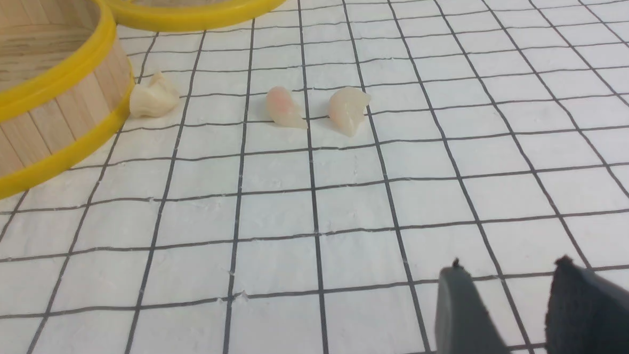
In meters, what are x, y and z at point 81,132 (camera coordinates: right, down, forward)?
(-0.166, -0.032, 0.350)

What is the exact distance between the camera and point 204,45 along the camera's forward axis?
0.48 metres

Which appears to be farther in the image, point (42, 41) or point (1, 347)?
point (42, 41)

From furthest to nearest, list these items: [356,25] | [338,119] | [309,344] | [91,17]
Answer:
[356,25] > [91,17] > [338,119] > [309,344]

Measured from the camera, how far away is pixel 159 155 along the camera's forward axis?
352mm

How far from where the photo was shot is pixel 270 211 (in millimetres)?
305

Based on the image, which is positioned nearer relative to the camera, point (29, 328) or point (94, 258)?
point (29, 328)

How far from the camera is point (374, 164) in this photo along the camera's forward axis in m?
0.33

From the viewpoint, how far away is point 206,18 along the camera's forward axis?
49.8cm

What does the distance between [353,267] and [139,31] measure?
375 mm

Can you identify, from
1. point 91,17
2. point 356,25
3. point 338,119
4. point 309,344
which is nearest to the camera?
point 309,344

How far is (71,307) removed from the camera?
0.26 m

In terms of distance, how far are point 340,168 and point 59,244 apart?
0.595 feet

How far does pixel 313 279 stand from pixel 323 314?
2.3cm

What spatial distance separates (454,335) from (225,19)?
1.557 feet

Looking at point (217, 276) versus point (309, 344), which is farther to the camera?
point (217, 276)

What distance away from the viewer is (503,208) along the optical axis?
0.29 meters

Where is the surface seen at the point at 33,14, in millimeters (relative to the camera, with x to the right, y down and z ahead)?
(-263, -152, 461)

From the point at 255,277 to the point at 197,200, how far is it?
0.08m

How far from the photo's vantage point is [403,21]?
494mm

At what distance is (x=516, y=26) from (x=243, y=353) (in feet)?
1.33

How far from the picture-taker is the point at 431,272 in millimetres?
262

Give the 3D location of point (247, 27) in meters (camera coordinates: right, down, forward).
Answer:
(-0.069, -0.154, 0.503)
